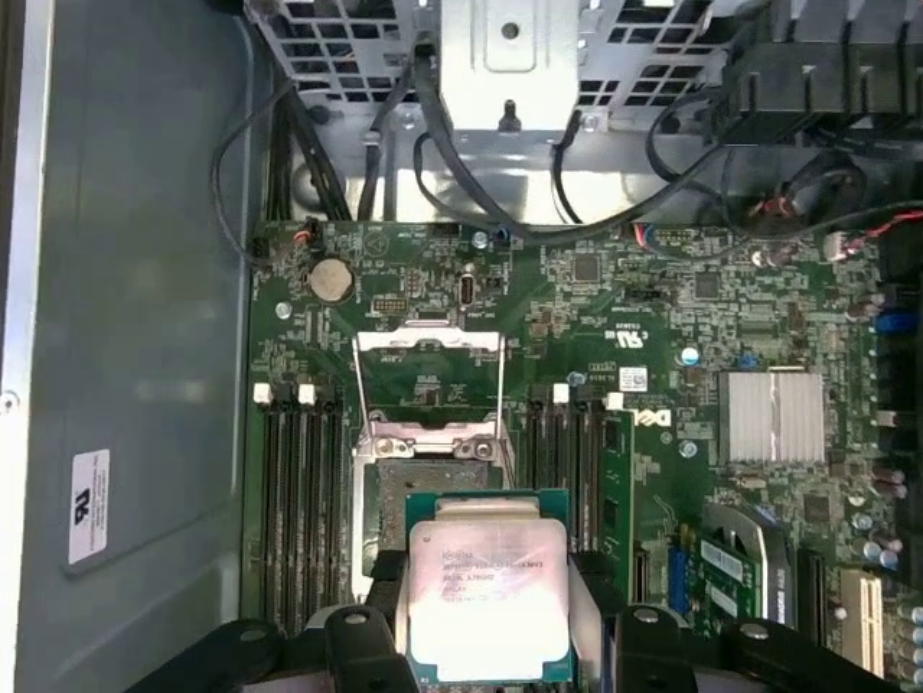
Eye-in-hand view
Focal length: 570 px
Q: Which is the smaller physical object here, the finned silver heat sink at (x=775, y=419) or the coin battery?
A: the coin battery
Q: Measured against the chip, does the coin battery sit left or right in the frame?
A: left
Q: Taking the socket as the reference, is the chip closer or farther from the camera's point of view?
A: closer
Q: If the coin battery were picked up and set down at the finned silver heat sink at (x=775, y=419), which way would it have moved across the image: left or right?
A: right
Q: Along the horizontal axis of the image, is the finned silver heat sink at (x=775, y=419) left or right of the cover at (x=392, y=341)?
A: right
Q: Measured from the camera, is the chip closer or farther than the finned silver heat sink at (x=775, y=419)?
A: closer
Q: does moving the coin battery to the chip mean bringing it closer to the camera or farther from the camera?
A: closer
